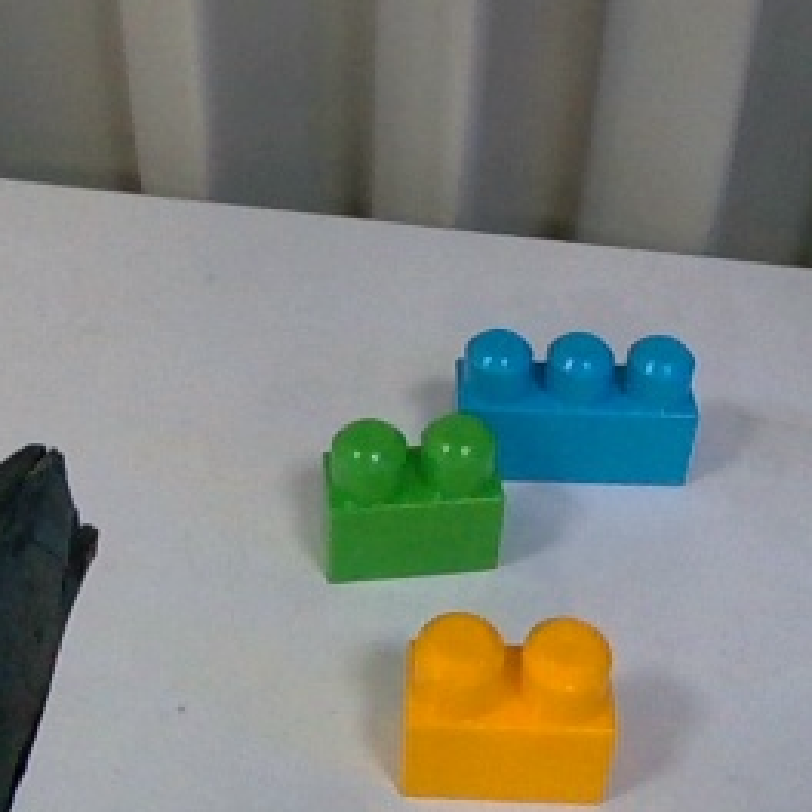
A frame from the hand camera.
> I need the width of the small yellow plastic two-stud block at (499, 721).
That'd be about 0.063 metres.
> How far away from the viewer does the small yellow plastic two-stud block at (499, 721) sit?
Its depth is about 0.362 metres.
